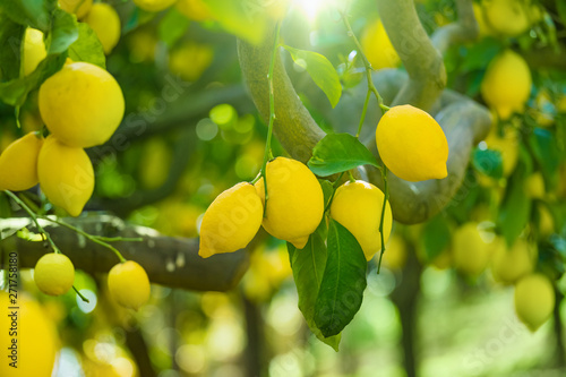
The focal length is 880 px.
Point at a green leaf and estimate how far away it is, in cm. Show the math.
Location: (310, 281)
Edge pixels: (310, 236), (320, 340)
Size in the image = sqrt((320 - 310)^2 + (340 - 236)^2) = 104 px
Real size ≈ 10.3 cm
Depth = focal length * real size / size in the image = 880 * 10.3 / 104 = 87.2 cm
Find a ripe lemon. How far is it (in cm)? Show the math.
Location: (291, 200)
Edge pixels: (283, 157), (299, 248)
Size in the image = sqrt((299 - 283)^2 + (248 - 157)^2) = 92 px
Real size ≈ 8.3 cm
Depth = focal length * real size / size in the image = 880 * 8.3 / 92 = 79.4 cm
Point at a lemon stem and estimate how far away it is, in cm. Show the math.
Location: (271, 113)
Edge pixels: (264, 213), (277, 23)
Size in the image = sqrt((277 - 264)^2 + (213 - 23)^2) = 190 px
Real size ≈ 17.8 cm
Depth = focal length * real size / size in the image = 880 * 17.8 / 190 = 82.4 cm
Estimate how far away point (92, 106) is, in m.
0.794
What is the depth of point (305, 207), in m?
0.789
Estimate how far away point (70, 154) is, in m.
0.865
